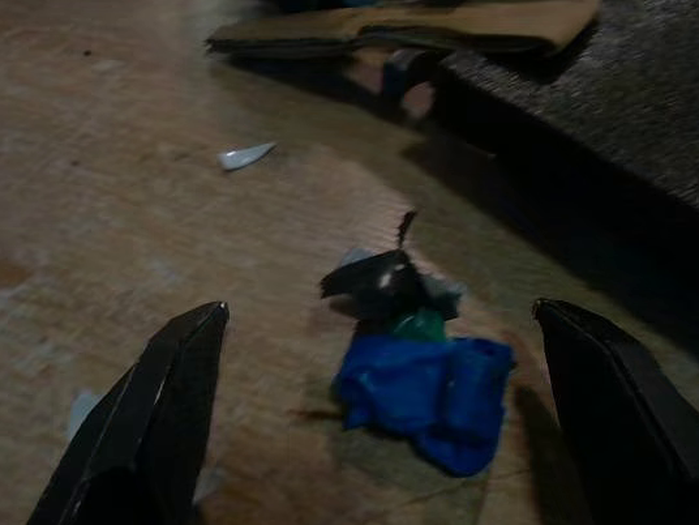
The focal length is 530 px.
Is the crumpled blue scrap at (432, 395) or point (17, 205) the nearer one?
the crumpled blue scrap at (432, 395)
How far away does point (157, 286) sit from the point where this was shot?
It's 136 mm away.
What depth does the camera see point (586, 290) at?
Approximately 135 mm.
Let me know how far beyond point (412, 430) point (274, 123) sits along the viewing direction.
by 83 mm
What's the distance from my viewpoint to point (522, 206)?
Point (522, 206) sits about 157 mm away.
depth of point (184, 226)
It's roughly 151 mm from the lens.
